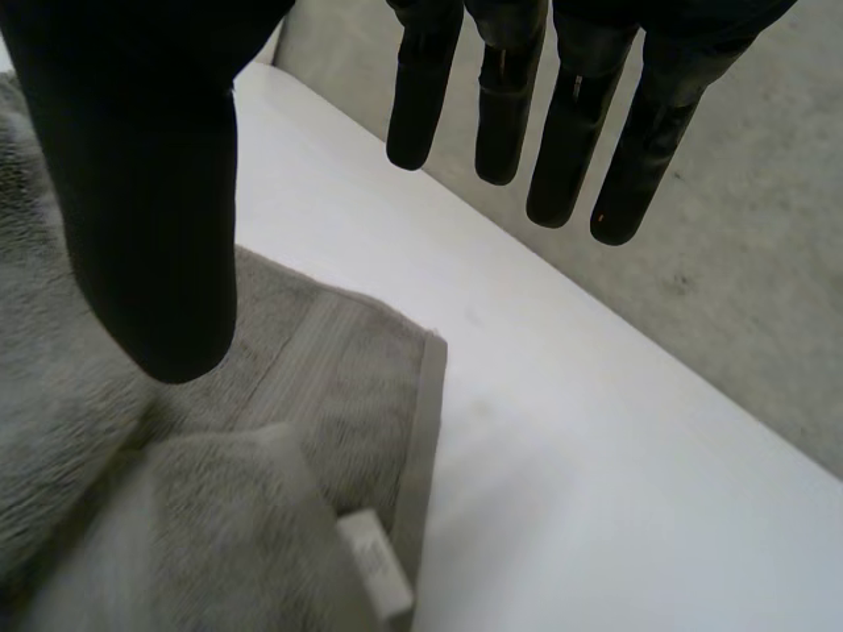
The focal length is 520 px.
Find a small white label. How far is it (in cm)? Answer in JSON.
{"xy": [376, 560], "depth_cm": 22.1}
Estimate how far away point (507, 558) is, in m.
0.263
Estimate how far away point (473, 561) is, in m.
0.252
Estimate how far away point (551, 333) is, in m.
0.507
